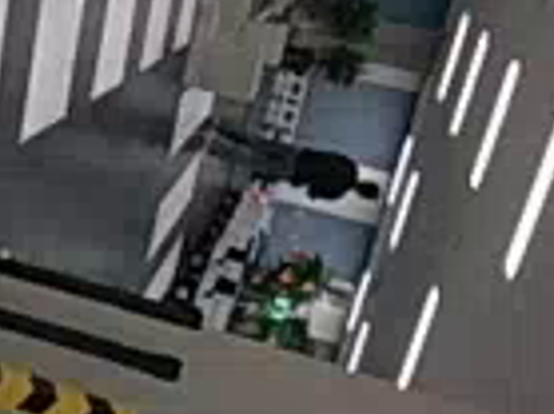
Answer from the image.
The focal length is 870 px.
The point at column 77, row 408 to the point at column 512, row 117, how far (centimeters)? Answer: 648.3 centimeters
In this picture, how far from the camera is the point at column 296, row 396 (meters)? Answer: 3.056 meters
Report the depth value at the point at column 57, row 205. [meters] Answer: 4.073 meters
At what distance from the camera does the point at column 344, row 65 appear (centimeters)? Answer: 1573.3 centimeters
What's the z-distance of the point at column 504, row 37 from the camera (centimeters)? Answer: 983.9 centimeters
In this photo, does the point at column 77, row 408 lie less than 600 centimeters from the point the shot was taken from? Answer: yes
